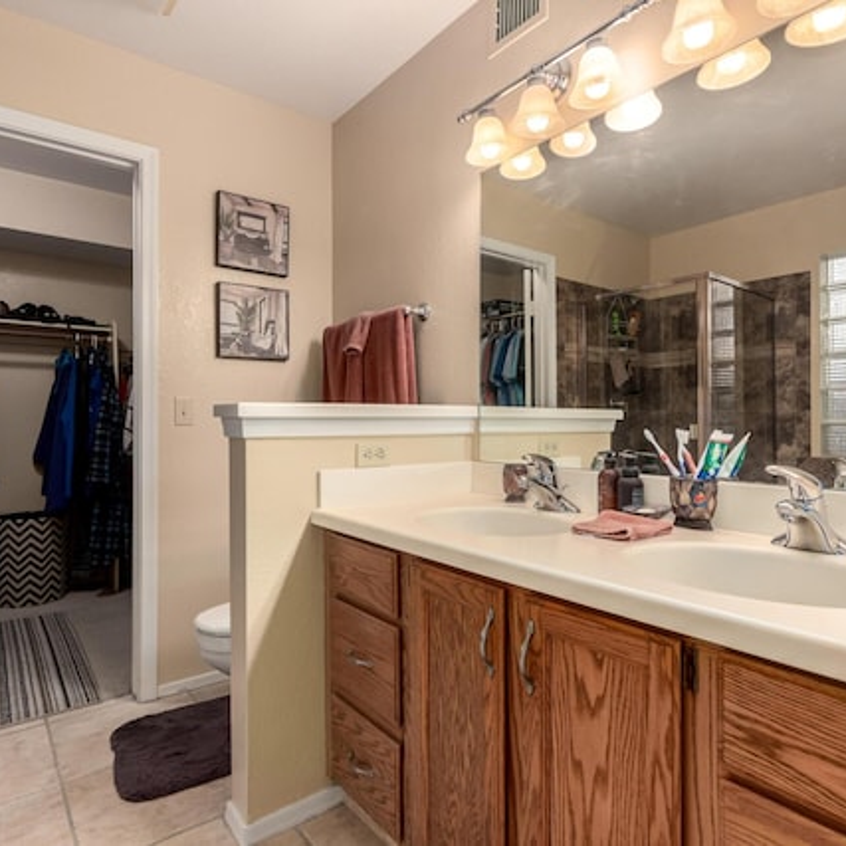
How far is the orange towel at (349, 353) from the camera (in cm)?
238.3
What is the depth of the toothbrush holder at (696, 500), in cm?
128.5
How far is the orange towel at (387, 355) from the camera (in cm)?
213.9
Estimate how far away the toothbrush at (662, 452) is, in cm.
143.5
